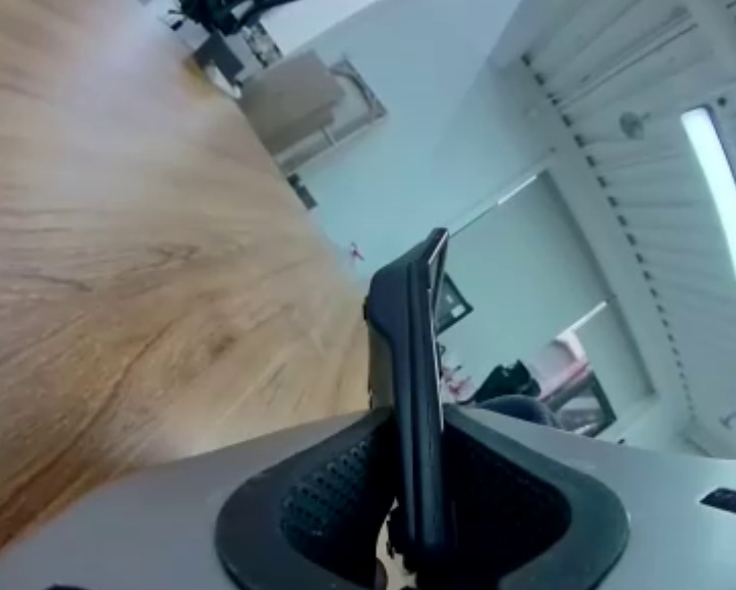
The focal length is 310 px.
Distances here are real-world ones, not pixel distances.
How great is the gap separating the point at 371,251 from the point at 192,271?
2615 millimetres

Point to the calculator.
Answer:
[411, 352]

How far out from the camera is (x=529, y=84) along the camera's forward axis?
7.745ft

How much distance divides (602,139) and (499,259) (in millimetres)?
1541

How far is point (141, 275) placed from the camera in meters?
0.210

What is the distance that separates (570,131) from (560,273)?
151.7 centimetres

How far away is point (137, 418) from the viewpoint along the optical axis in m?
0.151

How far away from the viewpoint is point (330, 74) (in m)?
2.417

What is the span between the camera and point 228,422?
210 millimetres

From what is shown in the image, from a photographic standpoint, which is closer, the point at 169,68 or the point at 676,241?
the point at 169,68

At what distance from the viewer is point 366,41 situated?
7.805ft

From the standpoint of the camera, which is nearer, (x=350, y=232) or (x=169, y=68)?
(x=169, y=68)

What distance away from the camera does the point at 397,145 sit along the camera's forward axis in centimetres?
261.2

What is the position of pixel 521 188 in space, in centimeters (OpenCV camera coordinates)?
(152.5, -105.6, 271.2)

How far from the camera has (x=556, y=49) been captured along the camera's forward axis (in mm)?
1823

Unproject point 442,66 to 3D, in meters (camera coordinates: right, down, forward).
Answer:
(0.662, -2.176, 2.398)

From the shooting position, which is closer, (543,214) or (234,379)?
(234,379)

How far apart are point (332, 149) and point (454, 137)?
1147 mm
